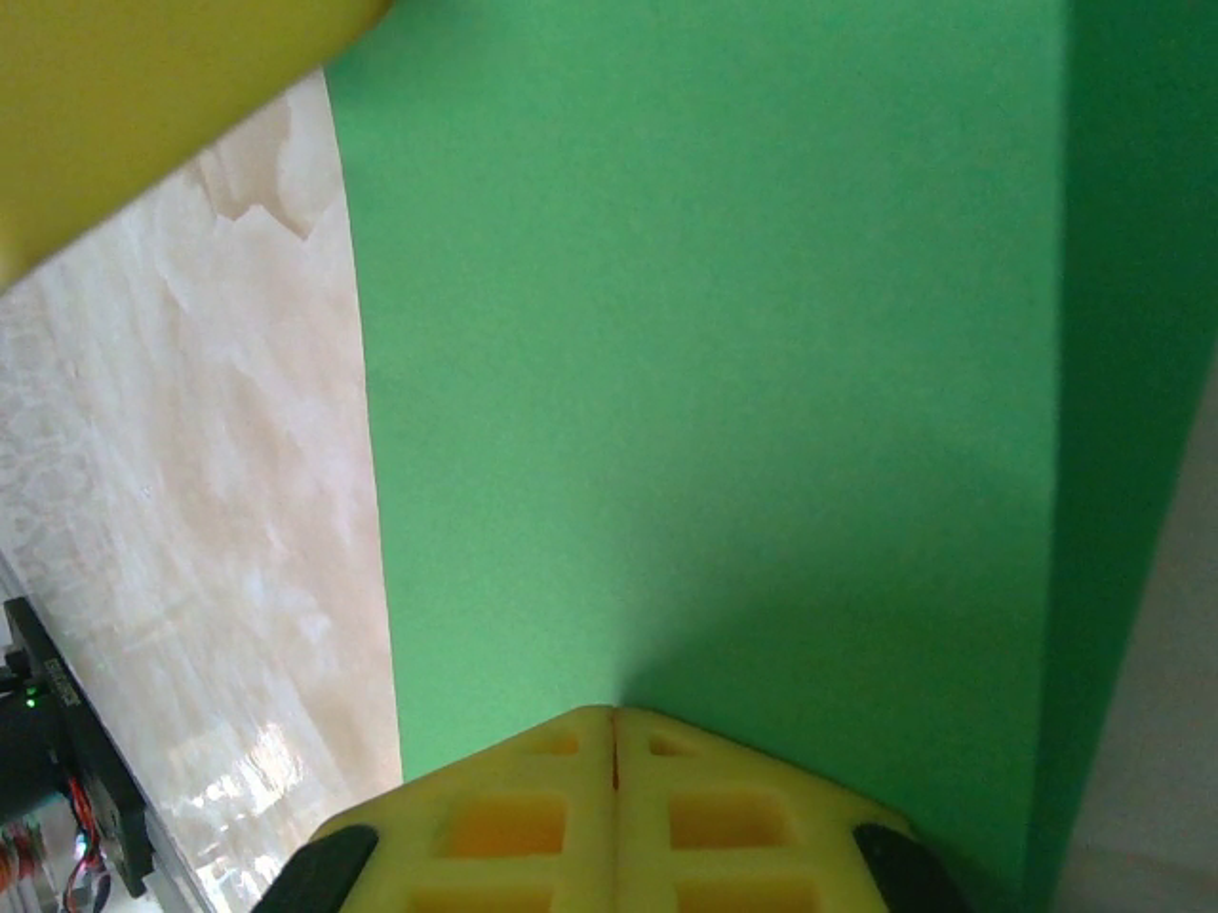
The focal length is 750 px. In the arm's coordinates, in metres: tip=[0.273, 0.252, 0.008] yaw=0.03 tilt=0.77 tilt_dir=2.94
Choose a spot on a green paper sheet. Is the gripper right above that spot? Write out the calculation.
Green paper sheet: pixel (708, 265)
Where the gripper would land: (621, 742)
Error right in the picture ≈ 0.012 m
Error up in the picture ≈ 0.058 m
Picture right, in the arm's axes = (cos(yaw), sin(yaw)) = (cos(0.03), sin(0.03)) = (1.000, 0.030)
Picture up, in the arm's axes = (-sin(yaw), cos(yaw)) = (-0.030, 1.000)
Move = error right × picture right + error up × picture up = 0.012 × (1.000, 0.030) + 0.058 × (-0.030, 1.000) = (0.010, 0.058) m
Target = tip + move = (0.273, 0.252) + (0.010, 0.058) = (0.283, 0.310) m
Length of the move = √(0.010² + 0.058²) = 0.059 m
Lined up (within 0.02 m)? 0.059 ≥ 0.02, so no
